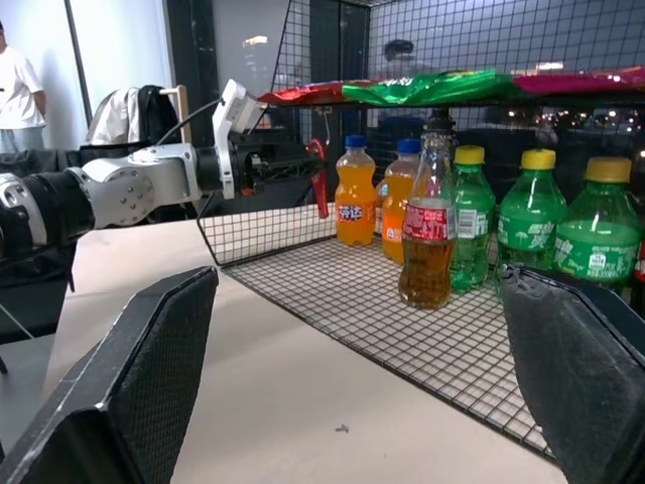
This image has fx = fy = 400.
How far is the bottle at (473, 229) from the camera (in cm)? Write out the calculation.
True size ≈ 15.4 cm
Opposite edges: (471, 289), (476, 146)
Apparent size = √((476 - 471)² + (289 - 146)²) = 143 px
Distance = focal length × true size / apparent size = 400 × 15.4 / 143 = 43.1 cm
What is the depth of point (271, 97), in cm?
42.3
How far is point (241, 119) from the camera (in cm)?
39.2
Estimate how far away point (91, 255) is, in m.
0.572
